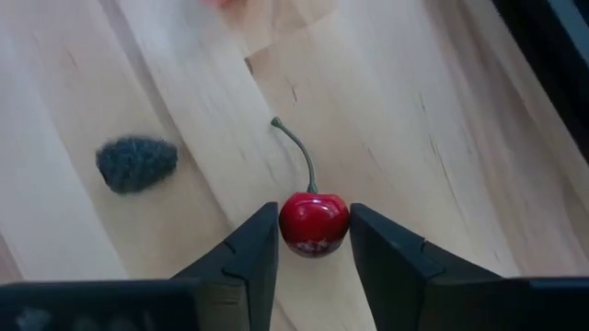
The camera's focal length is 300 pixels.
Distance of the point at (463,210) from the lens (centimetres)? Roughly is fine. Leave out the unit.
13

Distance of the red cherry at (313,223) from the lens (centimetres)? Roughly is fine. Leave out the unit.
10

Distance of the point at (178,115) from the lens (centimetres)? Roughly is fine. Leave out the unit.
14

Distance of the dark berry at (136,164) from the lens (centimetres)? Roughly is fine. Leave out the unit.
11

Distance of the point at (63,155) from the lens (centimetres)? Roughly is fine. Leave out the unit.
13

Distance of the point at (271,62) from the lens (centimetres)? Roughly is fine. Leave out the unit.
14

